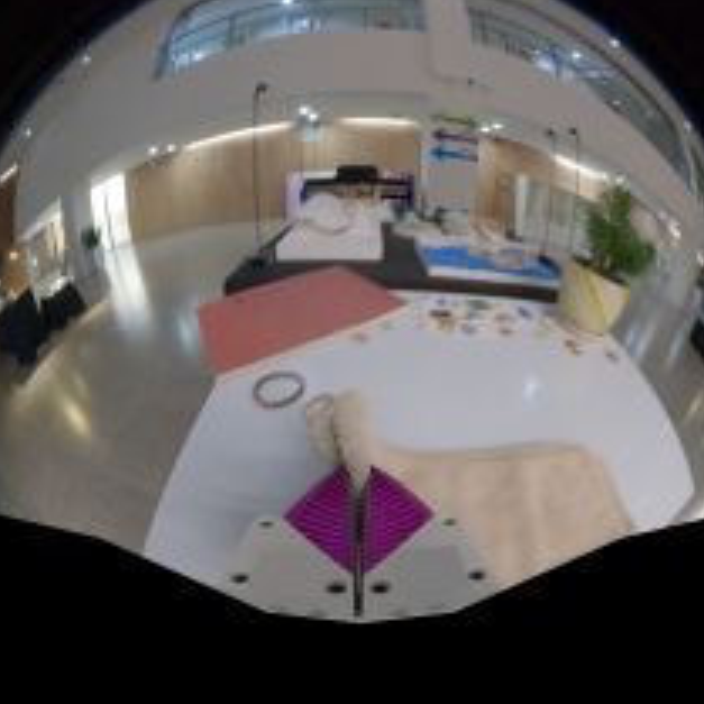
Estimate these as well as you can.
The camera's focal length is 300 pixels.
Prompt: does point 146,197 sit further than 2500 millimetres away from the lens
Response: yes

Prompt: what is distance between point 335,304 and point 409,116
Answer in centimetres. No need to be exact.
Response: The distance is about 492 centimetres.

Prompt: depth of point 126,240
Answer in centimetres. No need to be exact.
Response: Depth: 530 centimetres.

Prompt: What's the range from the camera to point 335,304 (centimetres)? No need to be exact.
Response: Looks like 57 centimetres.

